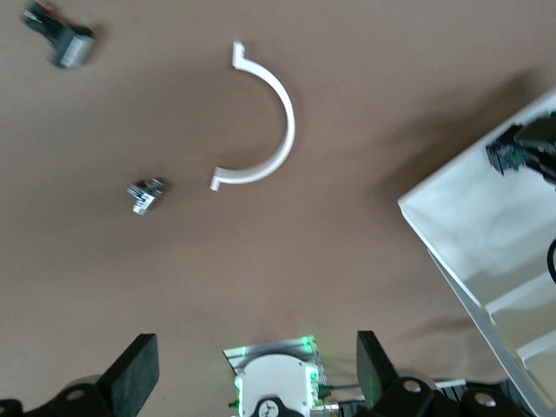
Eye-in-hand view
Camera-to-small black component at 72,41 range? Estimated at 0.367 m.
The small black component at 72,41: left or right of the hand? Easy: left.
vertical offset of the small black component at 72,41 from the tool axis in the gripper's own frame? 0.232 m up relative to the gripper axis.
